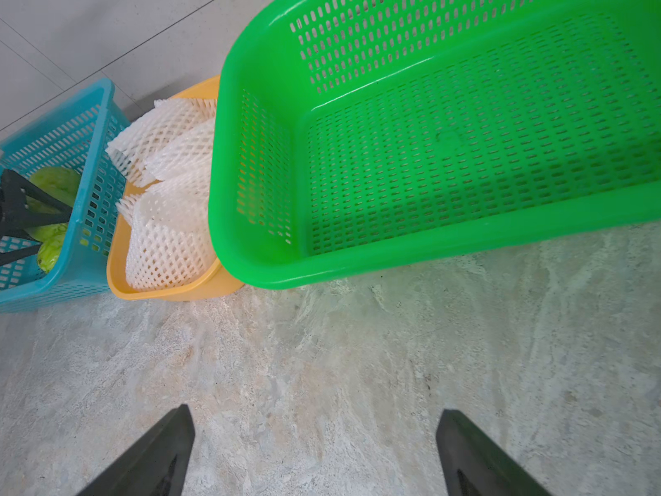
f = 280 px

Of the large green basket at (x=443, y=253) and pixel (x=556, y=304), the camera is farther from pixel (x=556, y=304).
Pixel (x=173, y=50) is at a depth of 43cm.
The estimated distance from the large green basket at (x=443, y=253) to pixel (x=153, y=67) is 54cm.
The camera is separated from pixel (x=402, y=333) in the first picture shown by 23cm.
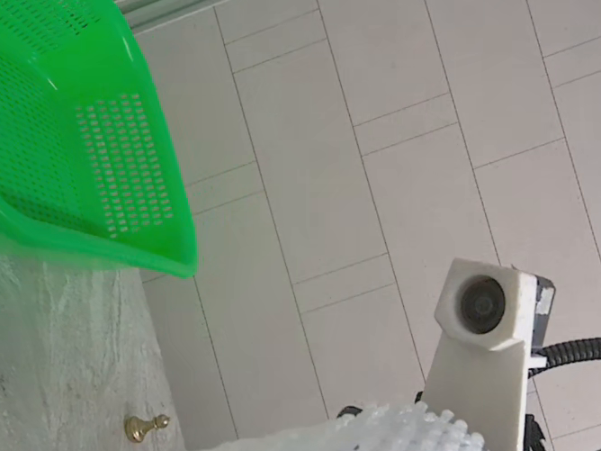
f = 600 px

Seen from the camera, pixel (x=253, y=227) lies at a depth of 78cm.
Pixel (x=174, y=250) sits 61cm from the camera.
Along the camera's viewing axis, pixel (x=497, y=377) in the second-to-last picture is 20cm out.
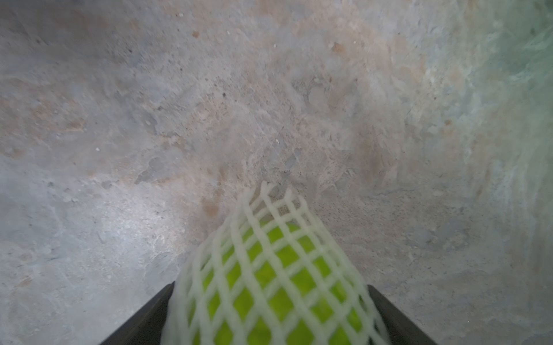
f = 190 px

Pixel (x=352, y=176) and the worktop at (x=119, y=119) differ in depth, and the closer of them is the worktop at (x=119, y=119).
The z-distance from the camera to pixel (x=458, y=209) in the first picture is 25cm.
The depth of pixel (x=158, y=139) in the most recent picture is 12cm.
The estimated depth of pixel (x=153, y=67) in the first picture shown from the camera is 45cm.
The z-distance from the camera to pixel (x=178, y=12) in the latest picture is 11cm.
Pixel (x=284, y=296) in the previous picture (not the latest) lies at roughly 76cm from the camera.
